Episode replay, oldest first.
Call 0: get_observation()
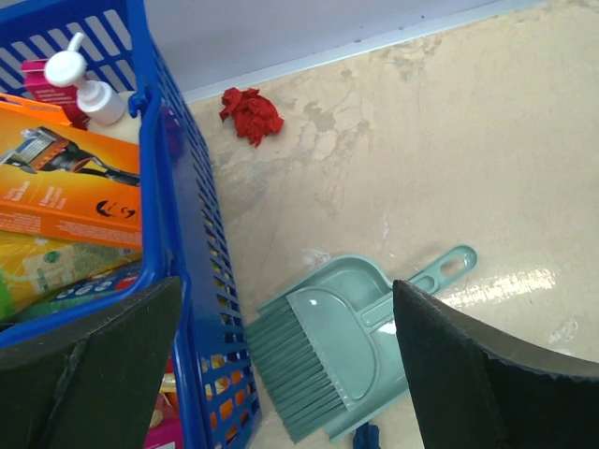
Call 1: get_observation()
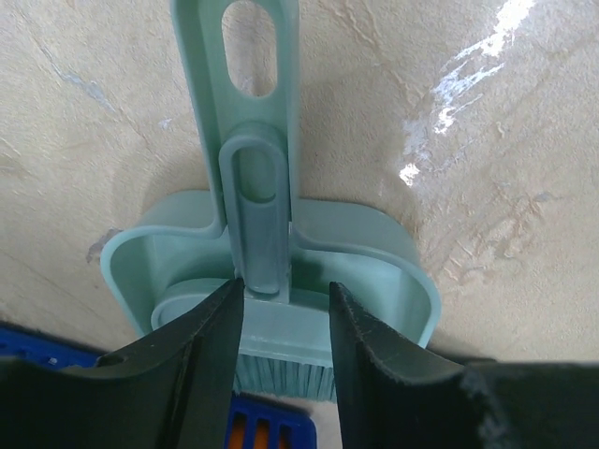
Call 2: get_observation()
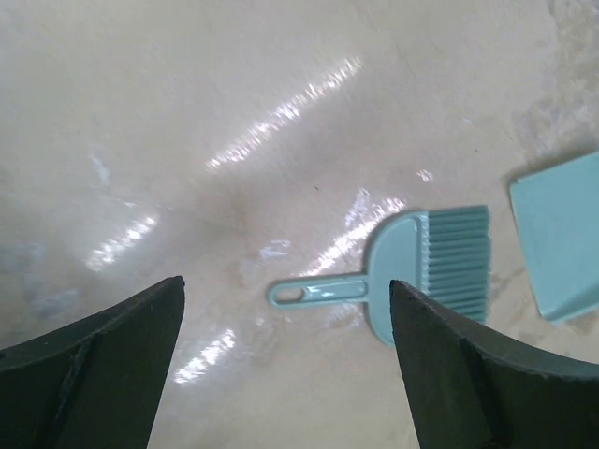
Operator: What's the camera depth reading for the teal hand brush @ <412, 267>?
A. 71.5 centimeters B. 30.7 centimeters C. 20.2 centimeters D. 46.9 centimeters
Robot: B.
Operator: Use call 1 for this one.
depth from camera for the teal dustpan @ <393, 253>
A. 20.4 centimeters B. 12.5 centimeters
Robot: B.
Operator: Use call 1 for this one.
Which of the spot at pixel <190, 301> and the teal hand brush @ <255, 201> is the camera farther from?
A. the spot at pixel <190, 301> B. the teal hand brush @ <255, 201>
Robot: A.
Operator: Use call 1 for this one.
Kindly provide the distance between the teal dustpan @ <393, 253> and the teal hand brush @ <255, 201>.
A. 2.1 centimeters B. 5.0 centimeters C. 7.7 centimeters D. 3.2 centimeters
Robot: B.
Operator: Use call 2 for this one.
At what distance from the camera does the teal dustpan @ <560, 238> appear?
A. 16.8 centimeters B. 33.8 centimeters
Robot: B.
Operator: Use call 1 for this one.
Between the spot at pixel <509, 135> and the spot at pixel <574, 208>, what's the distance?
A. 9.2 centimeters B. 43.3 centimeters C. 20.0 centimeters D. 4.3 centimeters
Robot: D.
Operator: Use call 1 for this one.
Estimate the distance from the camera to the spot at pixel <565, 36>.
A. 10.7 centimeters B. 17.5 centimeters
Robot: A.
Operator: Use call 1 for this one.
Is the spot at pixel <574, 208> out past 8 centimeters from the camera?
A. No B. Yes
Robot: B.
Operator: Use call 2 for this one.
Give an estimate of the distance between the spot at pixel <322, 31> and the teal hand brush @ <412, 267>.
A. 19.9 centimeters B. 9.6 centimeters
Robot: A.
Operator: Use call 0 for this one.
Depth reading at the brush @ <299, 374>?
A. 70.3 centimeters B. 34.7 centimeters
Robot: B.
